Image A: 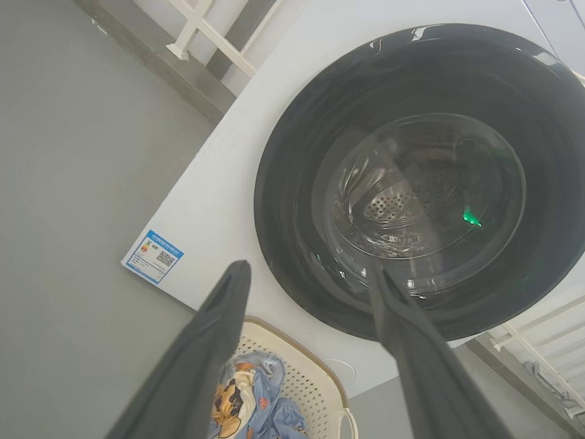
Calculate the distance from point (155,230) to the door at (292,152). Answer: 282 millimeters.
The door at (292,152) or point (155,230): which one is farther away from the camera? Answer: Point (155,230).
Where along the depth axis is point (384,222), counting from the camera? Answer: 501 millimeters.
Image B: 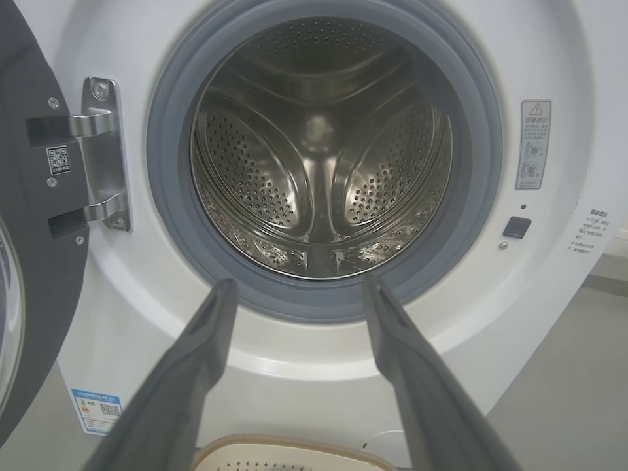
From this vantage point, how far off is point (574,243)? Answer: 318 millimeters.
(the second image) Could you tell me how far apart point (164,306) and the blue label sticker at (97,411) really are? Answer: 230 millimeters.
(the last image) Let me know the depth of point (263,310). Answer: 376 millimeters.
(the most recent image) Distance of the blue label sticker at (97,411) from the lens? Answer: 439 millimeters.
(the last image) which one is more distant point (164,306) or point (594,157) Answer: Point (164,306).
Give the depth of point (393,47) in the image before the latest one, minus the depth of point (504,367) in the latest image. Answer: -80 millimeters.
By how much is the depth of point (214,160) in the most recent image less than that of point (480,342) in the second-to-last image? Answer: 836 millimeters.
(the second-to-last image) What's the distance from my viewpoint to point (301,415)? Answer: 548 millimeters.
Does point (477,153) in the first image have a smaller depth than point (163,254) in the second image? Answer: No.
